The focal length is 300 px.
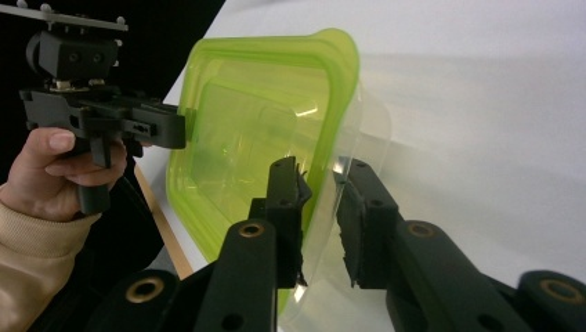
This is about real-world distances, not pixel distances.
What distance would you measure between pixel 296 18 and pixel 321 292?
242 mm

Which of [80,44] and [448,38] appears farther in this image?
[80,44]

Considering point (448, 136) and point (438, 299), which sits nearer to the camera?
point (438, 299)

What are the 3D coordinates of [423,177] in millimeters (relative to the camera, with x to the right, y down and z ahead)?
(63, 6, 144)

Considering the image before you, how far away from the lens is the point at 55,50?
21.3 cm

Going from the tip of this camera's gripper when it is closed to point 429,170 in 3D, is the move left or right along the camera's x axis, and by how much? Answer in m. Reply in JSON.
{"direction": "right", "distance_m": 0.056}

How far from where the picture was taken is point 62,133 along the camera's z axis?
215 mm

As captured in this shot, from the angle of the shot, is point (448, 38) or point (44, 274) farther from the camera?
point (44, 274)

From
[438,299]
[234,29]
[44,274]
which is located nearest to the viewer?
[438,299]

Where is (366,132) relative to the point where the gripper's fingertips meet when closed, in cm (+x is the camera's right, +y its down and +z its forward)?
(3.5, -2.6, 6.4)

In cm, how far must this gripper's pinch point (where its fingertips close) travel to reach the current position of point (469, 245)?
6.8

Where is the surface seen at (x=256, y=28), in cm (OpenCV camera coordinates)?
(-4.0, -15.3, 33.5)

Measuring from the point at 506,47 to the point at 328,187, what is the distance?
118 mm

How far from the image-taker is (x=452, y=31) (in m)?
0.163

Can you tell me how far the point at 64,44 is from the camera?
213 mm

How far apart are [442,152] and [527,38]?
0.063 meters

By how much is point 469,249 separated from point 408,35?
0.130 meters

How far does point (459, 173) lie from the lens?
0.134 m

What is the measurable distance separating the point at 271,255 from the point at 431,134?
0.396 feet

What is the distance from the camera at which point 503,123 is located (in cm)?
12.9

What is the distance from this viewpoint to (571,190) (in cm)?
10.6

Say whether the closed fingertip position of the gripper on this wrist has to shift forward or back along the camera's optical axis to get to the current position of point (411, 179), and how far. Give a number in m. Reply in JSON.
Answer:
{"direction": "forward", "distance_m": 0.036}

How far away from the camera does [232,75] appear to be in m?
0.189

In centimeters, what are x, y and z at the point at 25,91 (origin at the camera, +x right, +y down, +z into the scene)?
(-19.6, -5.4, 21.9)

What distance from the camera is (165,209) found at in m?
0.317

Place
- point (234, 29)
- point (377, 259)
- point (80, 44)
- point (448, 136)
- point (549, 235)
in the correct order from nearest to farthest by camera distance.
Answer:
1. point (377, 259)
2. point (549, 235)
3. point (448, 136)
4. point (80, 44)
5. point (234, 29)

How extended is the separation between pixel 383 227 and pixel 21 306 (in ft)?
1.223
